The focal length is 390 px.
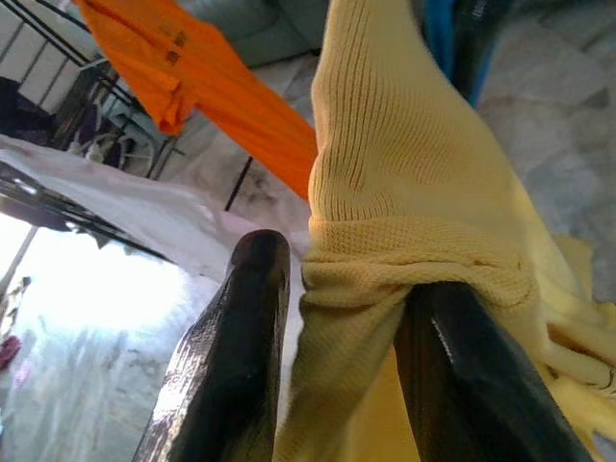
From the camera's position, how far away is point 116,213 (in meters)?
0.69

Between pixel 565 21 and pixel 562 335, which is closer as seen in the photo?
pixel 562 335

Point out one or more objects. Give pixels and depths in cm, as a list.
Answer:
- yellow garment (386,192): 9.9 cm

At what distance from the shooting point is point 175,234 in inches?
28.91

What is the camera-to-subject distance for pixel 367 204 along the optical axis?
9.3cm

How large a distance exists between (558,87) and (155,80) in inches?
34.08

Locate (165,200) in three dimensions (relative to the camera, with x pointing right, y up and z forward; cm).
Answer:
(-27.9, 5.5, 74.8)

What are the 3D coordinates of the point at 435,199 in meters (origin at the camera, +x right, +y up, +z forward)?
(0.033, 0.008, 0.105)

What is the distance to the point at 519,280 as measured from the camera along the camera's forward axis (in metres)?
0.08

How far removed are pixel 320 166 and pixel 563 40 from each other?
1.10m

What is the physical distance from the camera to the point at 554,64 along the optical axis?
920 millimetres

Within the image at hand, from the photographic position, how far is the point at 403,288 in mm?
73

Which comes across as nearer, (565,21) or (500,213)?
(500,213)

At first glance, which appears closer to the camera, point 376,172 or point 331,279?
point 331,279

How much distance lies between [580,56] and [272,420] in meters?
1.12

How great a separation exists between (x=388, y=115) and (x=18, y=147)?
764 mm

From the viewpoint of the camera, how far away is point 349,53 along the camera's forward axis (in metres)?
0.10

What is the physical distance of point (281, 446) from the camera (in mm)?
76
